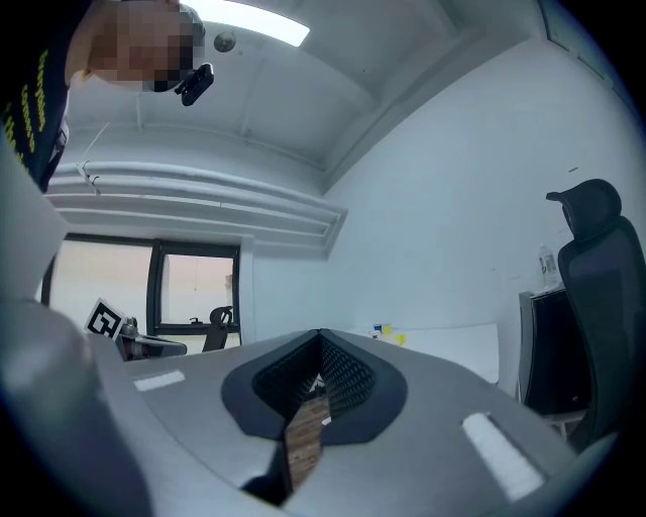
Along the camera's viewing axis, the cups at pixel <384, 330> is 104.8 cm out.
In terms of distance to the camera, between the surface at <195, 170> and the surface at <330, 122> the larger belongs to the surface at <330, 122>.
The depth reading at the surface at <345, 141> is 192.4 cm.
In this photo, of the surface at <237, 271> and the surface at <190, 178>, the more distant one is the surface at <237, 271>.
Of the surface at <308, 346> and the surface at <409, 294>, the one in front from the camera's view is the surface at <308, 346>.
